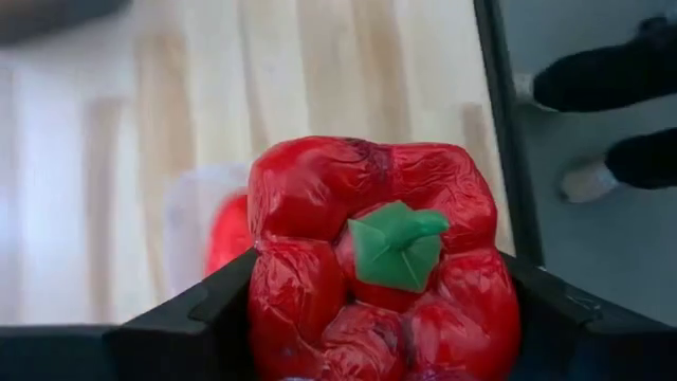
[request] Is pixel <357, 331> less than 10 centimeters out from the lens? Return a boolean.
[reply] true
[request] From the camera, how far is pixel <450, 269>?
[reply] 7.6 centimeters
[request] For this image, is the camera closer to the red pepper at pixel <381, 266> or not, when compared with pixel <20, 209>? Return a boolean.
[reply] true
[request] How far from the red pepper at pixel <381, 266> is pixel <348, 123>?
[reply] 20.4 centimeters
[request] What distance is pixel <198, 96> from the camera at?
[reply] 26.9 centimeters
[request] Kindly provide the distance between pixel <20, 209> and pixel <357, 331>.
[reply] 31.5 centimeters
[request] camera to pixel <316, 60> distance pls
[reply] 27.1 centimeters
